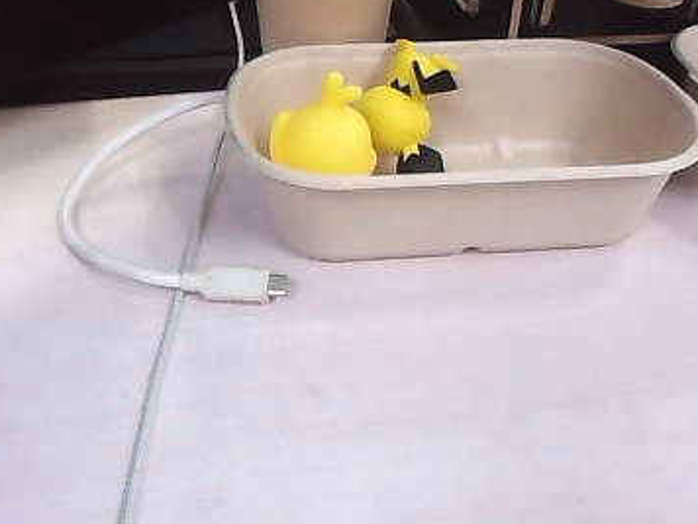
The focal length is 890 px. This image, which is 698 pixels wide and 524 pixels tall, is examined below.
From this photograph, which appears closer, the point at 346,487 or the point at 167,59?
the point at 346,487

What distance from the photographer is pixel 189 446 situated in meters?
0.271

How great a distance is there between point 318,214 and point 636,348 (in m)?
0.120

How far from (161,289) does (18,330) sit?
5.1cm

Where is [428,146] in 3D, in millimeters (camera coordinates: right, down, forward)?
(33, -49, 372)

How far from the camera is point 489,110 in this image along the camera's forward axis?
39.7 centimetres

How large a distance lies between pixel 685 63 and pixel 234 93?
195mm

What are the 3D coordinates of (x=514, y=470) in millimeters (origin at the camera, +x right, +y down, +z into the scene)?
(49, 62, 269)

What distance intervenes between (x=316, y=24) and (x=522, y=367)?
0.575 ft

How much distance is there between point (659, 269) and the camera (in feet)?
1.138

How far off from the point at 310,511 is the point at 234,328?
8.0 cm

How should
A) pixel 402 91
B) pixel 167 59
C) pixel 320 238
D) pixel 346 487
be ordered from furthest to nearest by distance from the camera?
pixel 167 59, pixel 402 91, pixel 320 238, pixel 346 487

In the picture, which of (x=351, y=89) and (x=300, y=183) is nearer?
(x=300, y=183)

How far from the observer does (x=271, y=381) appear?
11.54 inches

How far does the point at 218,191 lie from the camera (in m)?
0.379

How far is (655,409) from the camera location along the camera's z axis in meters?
0.291

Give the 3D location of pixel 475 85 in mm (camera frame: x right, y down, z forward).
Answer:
(56, -78, 390)

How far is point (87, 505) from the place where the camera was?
254 millimetres

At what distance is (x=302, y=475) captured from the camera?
265 millimetres

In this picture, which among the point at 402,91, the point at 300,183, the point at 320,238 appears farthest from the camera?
the point at 402,91

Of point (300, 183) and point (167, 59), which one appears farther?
point (167, 59)

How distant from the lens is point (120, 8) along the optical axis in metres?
0.373

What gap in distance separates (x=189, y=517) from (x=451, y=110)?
0.218m
